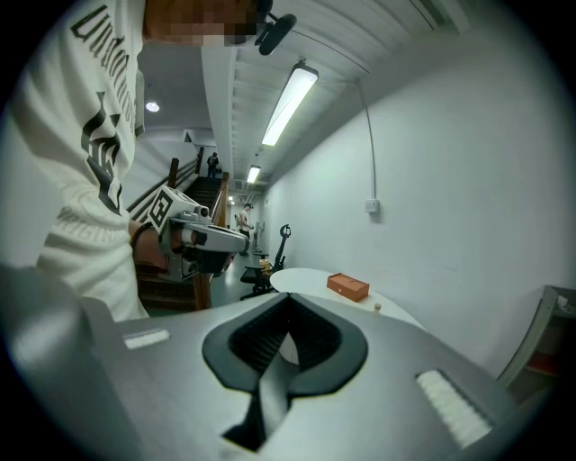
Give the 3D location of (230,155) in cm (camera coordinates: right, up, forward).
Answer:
(-119.6, 148.0, 247.4)

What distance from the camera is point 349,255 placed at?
1.097 metres

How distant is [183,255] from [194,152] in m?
6.451

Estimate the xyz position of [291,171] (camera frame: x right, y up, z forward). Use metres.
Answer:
(0.039, 1.080, 2.511)

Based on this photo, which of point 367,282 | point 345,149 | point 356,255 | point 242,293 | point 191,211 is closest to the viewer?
point 191,211

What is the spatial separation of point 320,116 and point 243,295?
117.52 inches

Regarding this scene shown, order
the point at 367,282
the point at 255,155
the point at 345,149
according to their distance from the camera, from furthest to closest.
the point at 255,155 → the point at 345,149 → the point at 367,282

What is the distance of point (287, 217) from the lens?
100.57 inches

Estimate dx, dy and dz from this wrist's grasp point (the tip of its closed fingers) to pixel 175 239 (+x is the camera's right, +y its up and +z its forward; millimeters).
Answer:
(-190, 33, 87)

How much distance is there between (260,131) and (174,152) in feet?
10.567

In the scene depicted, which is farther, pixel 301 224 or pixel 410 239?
pixel 301 224

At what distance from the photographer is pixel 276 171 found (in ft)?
11.513

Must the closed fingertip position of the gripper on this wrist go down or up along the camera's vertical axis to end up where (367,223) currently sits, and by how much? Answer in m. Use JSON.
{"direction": "up", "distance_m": 0.080}

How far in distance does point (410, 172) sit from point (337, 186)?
0.716m

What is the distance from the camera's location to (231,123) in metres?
1.652

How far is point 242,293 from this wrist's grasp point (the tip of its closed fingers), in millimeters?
2432

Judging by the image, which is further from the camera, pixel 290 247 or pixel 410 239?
pixel 290 247

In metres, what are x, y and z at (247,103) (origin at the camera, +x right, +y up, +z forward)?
(-0.544, 1.595, 1.353)

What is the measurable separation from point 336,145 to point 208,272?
157.4 centimetres

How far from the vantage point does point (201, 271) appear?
0.235 metres

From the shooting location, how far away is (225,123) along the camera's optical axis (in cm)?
144.6

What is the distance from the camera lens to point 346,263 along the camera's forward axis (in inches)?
44.54

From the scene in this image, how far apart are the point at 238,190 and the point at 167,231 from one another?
5202 millimetres

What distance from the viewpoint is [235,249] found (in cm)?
20.5

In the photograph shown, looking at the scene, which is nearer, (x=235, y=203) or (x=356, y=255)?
(x=356, y=255)

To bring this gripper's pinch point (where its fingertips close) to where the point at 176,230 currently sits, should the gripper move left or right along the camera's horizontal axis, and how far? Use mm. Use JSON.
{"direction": "left", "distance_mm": 183}

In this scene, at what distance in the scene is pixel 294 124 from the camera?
1784mm
